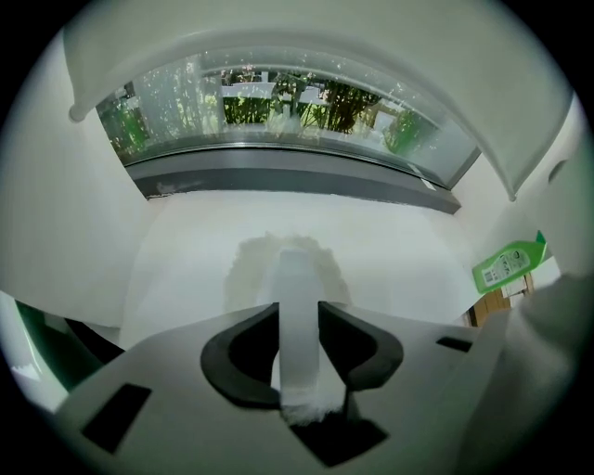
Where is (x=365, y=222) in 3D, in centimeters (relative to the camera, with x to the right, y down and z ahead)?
(11.8, -2.3, 22.8)

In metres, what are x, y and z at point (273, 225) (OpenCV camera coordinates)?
(-0.035, -0.014, 0.201)

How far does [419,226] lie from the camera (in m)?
0.245

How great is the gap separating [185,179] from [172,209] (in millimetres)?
56

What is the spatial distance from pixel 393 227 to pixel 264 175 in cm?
24.8

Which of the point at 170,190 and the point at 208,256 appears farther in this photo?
the point at 170,190

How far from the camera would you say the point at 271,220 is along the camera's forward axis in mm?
205

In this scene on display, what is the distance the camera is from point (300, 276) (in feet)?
0.556

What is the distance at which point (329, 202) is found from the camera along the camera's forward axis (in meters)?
0.238

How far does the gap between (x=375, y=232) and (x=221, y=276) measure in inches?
9.51

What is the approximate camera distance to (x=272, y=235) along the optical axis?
0.633 ft

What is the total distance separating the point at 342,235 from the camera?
208 mm

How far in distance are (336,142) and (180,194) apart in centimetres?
34.4

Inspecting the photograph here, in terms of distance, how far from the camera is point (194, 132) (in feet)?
0.770

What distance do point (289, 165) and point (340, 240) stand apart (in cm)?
14.3

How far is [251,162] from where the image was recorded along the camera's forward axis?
0.674ft

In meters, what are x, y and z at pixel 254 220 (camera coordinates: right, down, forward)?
(-0.063, -0.022, 0.201)

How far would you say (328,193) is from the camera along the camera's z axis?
24.5 cm

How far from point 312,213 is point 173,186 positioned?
25.8 centimetres

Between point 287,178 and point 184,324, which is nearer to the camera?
point 184,324

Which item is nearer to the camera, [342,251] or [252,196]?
[342,251]
